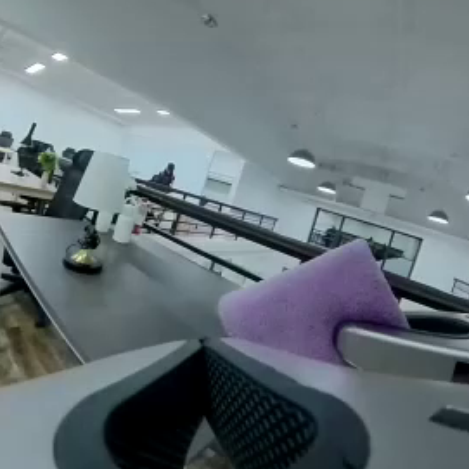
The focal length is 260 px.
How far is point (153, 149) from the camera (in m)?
6.631
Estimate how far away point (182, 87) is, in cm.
371.8
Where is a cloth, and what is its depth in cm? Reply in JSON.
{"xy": [295, 310], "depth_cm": 16.3}
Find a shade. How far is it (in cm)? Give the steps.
Pixel: (102, 187)
Opposite edges: (95, 208), (113, 154)
Apparent size = √((113 - 95)² + (208 - 154)²) = 57 px
True size ≈ 16.7 cm
Depth = focal length · true size / apparent size = 260 · 16.7 / 57 = 76.2 cm
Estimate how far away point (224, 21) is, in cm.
313.1
